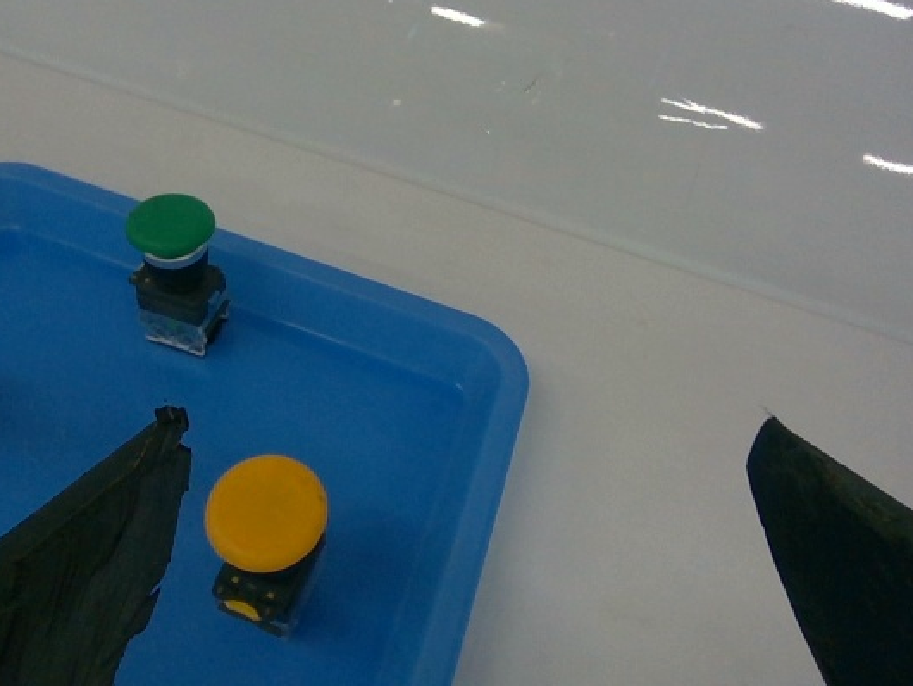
In the camera image, which side of the hand is the green button at (174, 271) on: right or left?
A) right
B) left

B)

Which lateral direction should the end effector move to line up with the yellow button at (266, 536)?
A) left
B) right

A)

Vertically in the image, from the green button at (174, 271) to the yellow button at (266, 536): up or down?
A) down
B) up

A)

